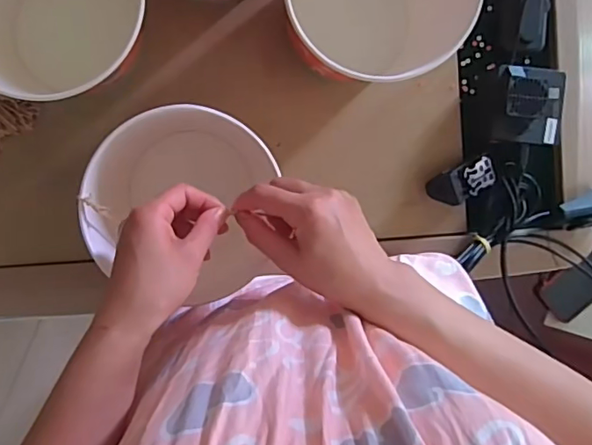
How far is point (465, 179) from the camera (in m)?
0.535
